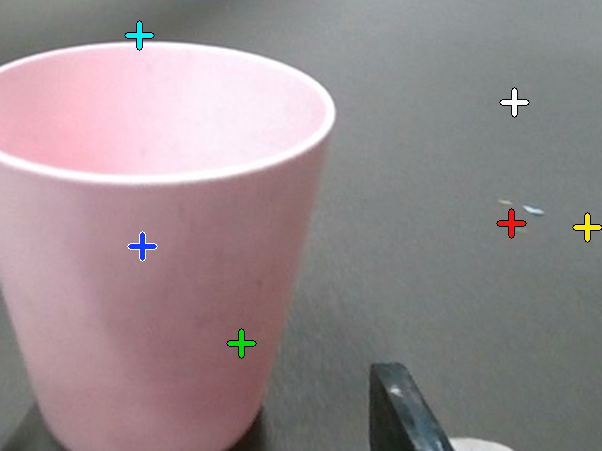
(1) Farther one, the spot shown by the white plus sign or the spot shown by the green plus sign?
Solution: the spot shown by the white plus sign
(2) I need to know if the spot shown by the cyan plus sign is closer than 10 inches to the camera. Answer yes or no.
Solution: no
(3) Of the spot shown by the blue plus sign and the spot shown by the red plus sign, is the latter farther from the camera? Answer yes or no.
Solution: yes
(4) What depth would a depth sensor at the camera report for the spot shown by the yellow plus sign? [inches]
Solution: around 10.8 inches
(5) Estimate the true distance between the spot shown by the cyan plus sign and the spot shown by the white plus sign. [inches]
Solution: around 9.8 inches
